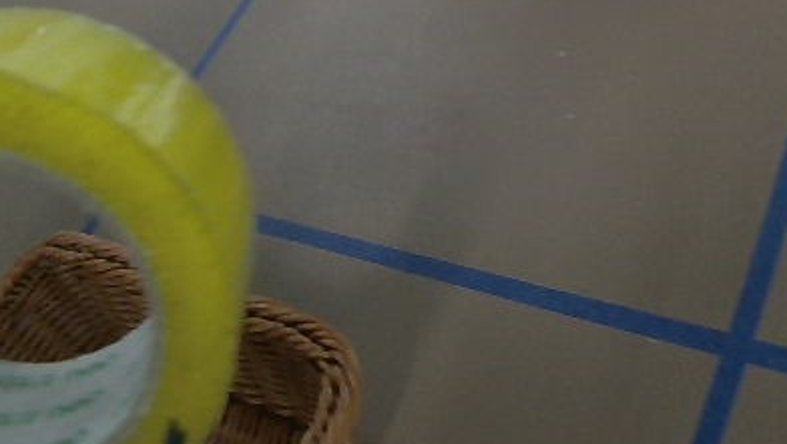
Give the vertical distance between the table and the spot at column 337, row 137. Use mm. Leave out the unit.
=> 0
